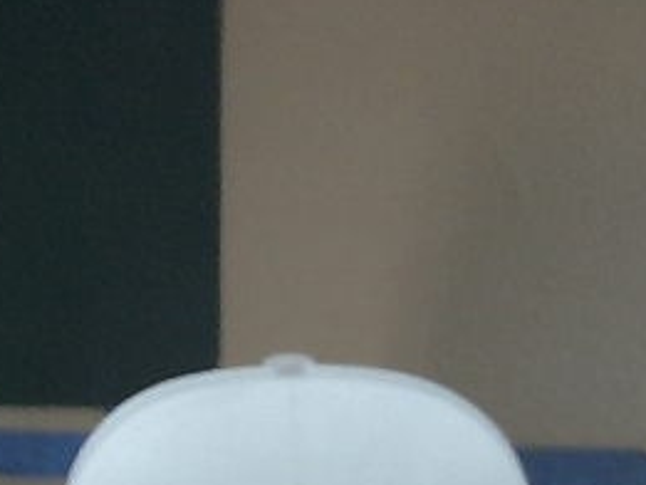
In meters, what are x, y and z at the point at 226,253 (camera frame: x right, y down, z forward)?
(-0.018, 0.002, 0.215)

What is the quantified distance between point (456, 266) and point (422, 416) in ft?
0.306

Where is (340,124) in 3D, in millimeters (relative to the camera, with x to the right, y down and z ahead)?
(3, -21, 214)

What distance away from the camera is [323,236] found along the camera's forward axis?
21.7 cm

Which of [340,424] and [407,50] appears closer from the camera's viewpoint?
[340,424]

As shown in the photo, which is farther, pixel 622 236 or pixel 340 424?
pixel 622 236

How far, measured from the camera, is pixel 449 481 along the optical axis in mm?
129

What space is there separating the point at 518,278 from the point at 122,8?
0.089 meters

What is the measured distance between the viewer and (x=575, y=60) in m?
0.216

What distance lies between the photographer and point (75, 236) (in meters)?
0.211

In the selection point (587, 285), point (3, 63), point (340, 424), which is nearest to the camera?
point (340, 424)

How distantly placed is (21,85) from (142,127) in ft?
0.075

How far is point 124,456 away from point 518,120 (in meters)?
0.118

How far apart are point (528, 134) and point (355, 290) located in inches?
1.68

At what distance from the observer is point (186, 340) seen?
0.217 m

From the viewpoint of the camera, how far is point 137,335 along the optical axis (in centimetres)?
21.6

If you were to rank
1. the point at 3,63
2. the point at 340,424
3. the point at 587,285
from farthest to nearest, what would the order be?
1. the point at 587,285
2. the point at 3,63
3. the point at 340,424

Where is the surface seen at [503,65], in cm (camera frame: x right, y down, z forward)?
(3.2, -3.2, 21.5)

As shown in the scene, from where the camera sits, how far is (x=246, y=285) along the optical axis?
21.7 cm

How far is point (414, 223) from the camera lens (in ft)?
0.716

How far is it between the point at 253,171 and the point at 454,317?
0.048 meters

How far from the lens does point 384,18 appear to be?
0.211 metres
